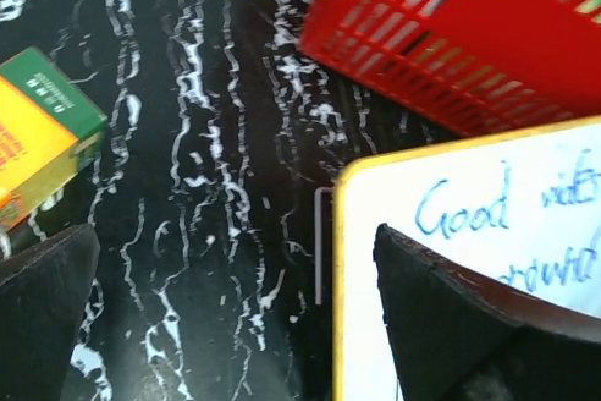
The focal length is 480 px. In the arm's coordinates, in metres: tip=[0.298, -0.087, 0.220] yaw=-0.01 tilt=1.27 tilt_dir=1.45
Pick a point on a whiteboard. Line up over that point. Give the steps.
Whiteboard: pixel (524, 206)
Where the gripper would land: (127, 307)
Error right in the picture ≈ 0.258 m
Error up in the picture ≈ 0.071 m
Picture right, in the arm's axes = (cos(yaw), sin(yaw)) = (cos(-0.01), sin(-0.01)) = (1.000, -0.010)
Picture up, in the arm's axes = (-sin(yaw), cos(yaw)) = (0.010, 1.000)
Move = error right · picture right + error up · picture up = 0.258 · (1.000, -0.010) + 0.071 · (0.010, 1.000) = (0.259, 0.068) m
New position = tip + move = (0.298, -0.087) + (0.259, 0.068) = (0.557, -0.019) m
Distance to move = √(0.259² + 0.068²) = 0.268 m
Already lined up (within 0.02 m)? 0.268 ≥ 0.02, so no
